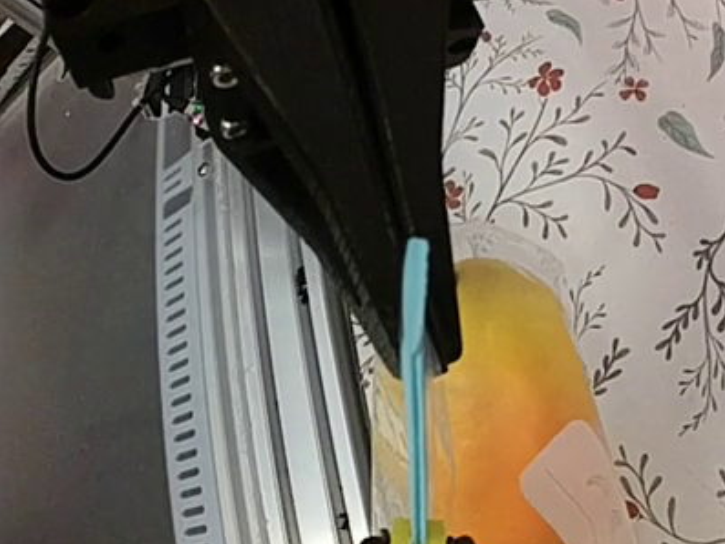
**Depth-wise, the surface at (619, 35) or the surface at (176, 128): which comes first?**
the surface at (619, 35)

**Let me know the depth of the surface at (546, 70). (Unit: metres) Roughly is fine.**
0.29 meters

**Estimate depth: the surface at (357, 136). (Unit: metres) Roughly is fine.**
0.09 meters

